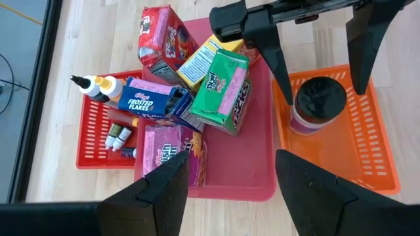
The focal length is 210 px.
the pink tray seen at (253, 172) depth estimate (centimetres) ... 31.1
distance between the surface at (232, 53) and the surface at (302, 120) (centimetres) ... 10.1
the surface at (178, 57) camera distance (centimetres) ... 29.4
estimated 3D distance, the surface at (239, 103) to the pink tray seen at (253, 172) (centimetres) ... 11.4
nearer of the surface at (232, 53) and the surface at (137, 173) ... surface at (232, 53)
